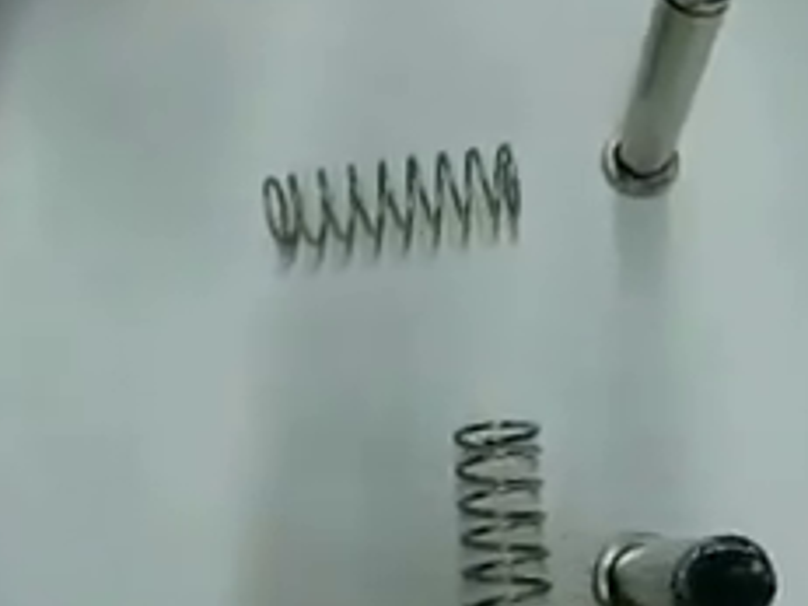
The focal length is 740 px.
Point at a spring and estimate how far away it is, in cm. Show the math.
Pixel: (494, 457)
Opposite edges: (465, 569), (548, 564)
Span in pixels = sqrt((548 - 465)**2 + (569 - 564)**2) = 83 px
Actual span ~ 1.5 cm
Distance from the camera = focal length * actual span / span in pixels = 740 * 1.5 / 83 = 13.4 cm
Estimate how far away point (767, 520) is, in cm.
13.4
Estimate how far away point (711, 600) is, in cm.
7.5
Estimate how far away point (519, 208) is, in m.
0.155
